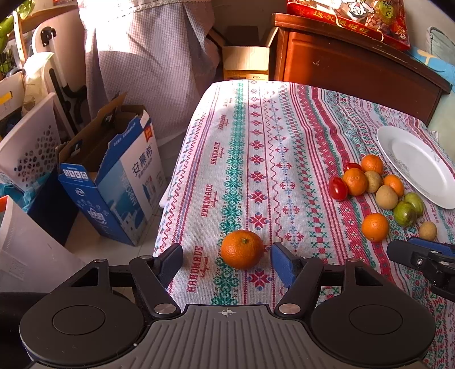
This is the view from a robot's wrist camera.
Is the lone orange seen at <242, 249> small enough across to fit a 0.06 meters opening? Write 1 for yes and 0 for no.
1
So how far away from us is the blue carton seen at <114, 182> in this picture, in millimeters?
That's 382 millimeters.
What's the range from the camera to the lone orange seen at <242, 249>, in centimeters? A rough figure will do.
The camera is 14 centimeters from the lone orange seen at <242, 249>.
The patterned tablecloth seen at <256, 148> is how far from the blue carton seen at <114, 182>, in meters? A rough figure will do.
About 0.29 meters.
